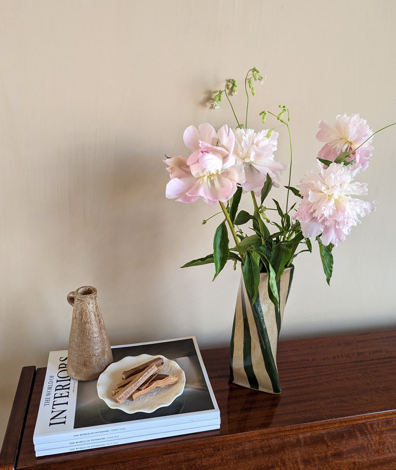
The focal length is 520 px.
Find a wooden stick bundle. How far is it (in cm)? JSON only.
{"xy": [142, 380], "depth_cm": 83.2}
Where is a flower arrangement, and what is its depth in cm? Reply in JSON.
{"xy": [258, 176], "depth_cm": 78.3}
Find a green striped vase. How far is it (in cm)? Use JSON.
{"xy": [257, 336], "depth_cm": 87.6}
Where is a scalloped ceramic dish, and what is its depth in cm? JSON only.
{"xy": [146, 399], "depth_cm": 82.6}
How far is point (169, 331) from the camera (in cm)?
105.4
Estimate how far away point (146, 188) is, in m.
0.964
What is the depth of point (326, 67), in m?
0.974
